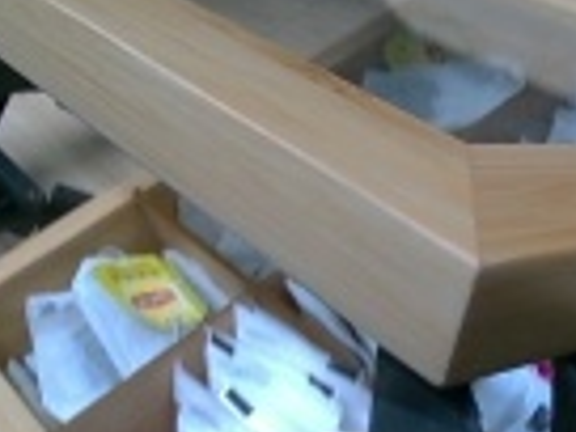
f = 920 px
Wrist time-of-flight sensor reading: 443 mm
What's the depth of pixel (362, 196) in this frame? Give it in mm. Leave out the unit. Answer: 85
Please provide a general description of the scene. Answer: The photo shows a compartmented wooden box containing small packets, most of them white and one with yellow on it. A light wooden frame crosses the view diagonally above it, and more packets are visible in the upper right. The image is somewhat blurry.
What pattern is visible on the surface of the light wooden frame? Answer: A wood grain pattern.
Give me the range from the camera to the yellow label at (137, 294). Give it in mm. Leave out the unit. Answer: 292
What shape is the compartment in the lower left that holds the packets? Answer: The compartment is rectangular.
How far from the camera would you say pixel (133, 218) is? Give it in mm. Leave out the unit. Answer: 314
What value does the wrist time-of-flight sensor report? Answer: 443 mm.
